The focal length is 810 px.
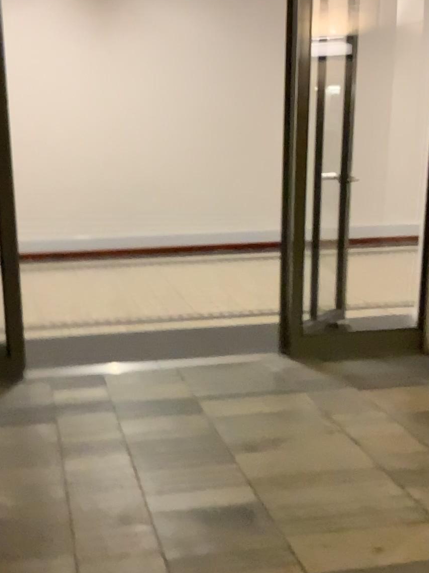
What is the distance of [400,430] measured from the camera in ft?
12.9

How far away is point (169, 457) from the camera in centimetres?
363

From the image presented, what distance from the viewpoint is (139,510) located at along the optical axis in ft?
10.3

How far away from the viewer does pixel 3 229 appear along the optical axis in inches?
177

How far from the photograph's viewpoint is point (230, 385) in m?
4.57

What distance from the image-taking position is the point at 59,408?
4.22 metres

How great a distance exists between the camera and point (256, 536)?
2.96 meters

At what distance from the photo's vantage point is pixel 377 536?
297cm
